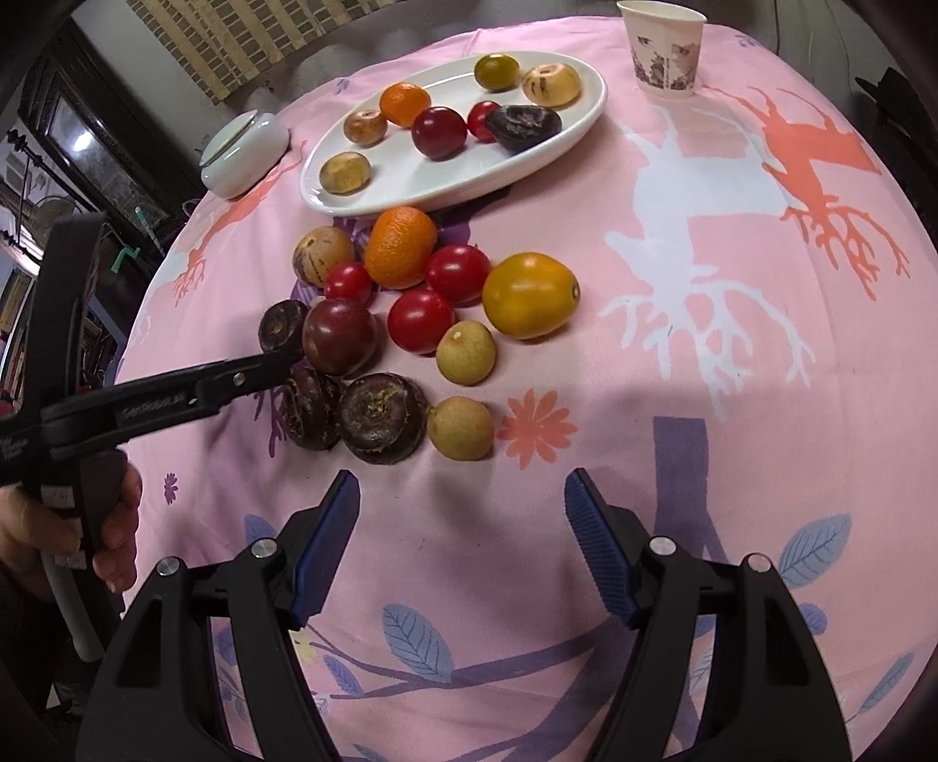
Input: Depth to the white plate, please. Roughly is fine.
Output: around 24 centimeters
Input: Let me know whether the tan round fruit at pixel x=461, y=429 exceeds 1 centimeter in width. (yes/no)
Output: yes
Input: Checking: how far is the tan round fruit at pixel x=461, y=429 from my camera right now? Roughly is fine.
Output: around 13 centimeters
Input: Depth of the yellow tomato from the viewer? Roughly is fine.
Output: around 14 centimeters
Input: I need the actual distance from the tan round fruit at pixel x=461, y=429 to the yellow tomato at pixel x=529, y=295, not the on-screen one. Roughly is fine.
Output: around 6 centimeters
